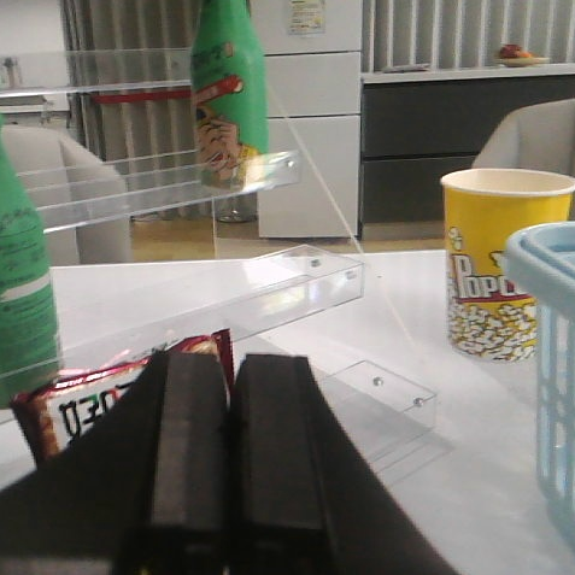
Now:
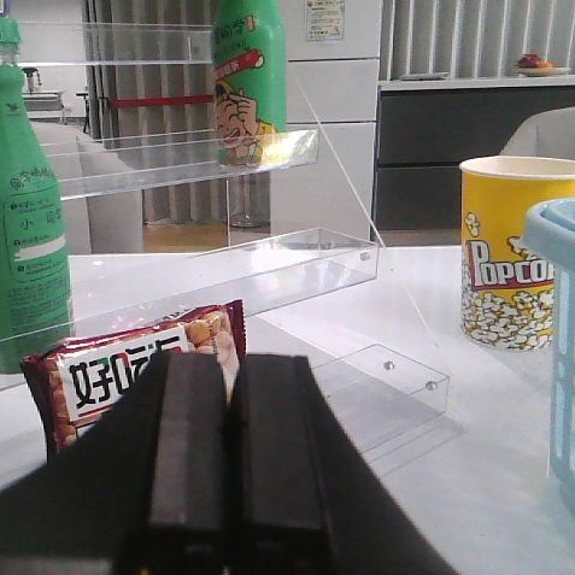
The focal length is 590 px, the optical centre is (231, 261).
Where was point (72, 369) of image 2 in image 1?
[62, 408]
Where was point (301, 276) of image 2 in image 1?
[290, 295]
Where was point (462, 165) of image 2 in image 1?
[443, 179]
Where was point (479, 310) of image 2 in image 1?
[464, 322]
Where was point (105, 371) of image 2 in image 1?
[95, 408]
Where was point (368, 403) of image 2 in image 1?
[357, 420]
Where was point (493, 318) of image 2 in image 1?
[479, 330]
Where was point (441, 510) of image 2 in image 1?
[432, 533]
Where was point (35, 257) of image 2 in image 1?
[20, 297]
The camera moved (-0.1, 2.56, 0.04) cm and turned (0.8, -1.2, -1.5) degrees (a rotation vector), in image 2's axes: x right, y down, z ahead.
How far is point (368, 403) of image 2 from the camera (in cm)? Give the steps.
Same point in image 1: (357, 420)
Lens distortion: small
Without the rotation = (357, 420) rotated by (-0.8, 1.2, 1.5) degrees = (366, 433)
Shift in y = 433 - 403 = 30 px
Pixels from centre = 433 - 261 = 172 px
Depth = (focal length * move down - pixels from centre * move ahead) / shift = (590 * 2.56 - 172 * 0.04) / 30 = (1510.4 - 6.88) / 30 = 1503.52 / 30 = 50.1 cm
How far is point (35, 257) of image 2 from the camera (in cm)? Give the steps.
Same point in image 1: (20, 297)
Lens distortion: small
Without the rotation = (20, 297) rotated by (-0.8, 1.2, 1.5) degrees = (33, 300)
Shift in y = 300 - 257 = 43 px
Pixels from centre = 300 - 261 = 39 px
Depth = (focal length * move down - pixels from centre * move ahead) / shift = (590 * 2.56 - 39 * 0.04) / 43 = (1510.4 - 1.56) / 43 = 1508.84 / 43 = 35.1 cm
